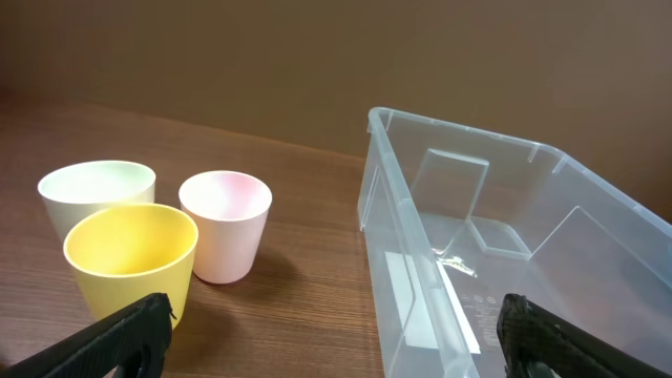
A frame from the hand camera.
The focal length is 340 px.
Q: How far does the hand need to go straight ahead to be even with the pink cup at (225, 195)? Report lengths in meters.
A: 0.221 m.
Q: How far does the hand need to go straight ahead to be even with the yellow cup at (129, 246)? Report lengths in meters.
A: 0.139 m.
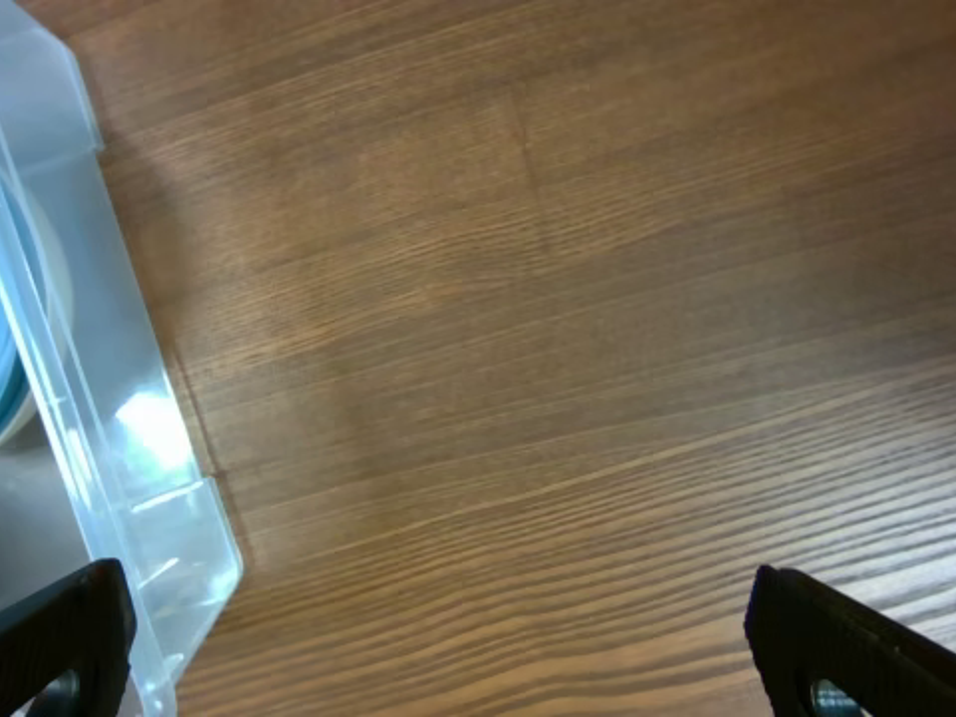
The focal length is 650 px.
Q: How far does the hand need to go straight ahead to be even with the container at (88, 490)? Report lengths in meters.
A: 0.153 m.
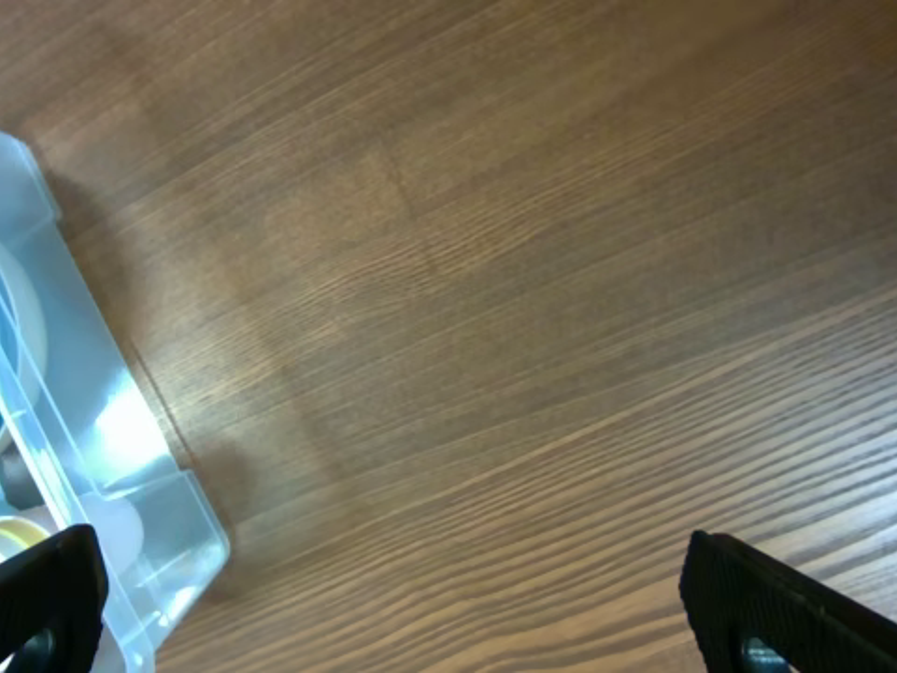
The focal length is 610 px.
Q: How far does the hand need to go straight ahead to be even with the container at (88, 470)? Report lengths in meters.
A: 0.194 m.
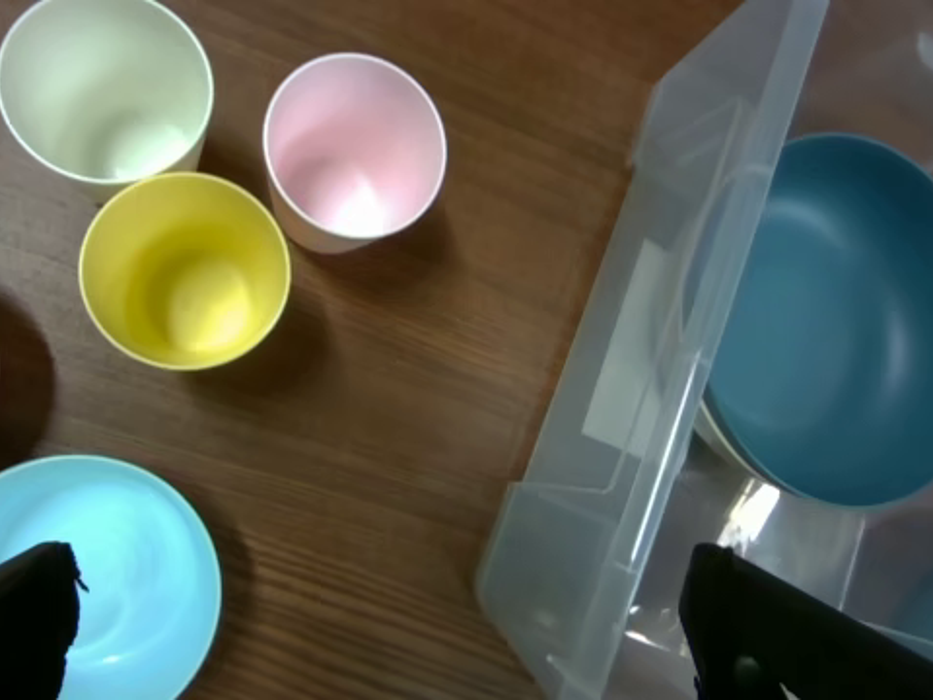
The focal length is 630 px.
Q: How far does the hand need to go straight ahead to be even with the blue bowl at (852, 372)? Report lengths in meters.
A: 0.268 m.
